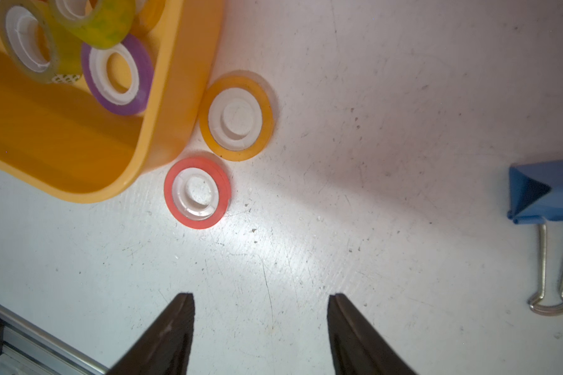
remaining gripper advance to the yellow roll at 102,28 ... 95 mm.
the yellow roll at 102,28 above/below tool axis (wrist cam) ... Up by 111 mm.
the yellow roll at 102,28 side relative to gripper (left/right) ... Left.
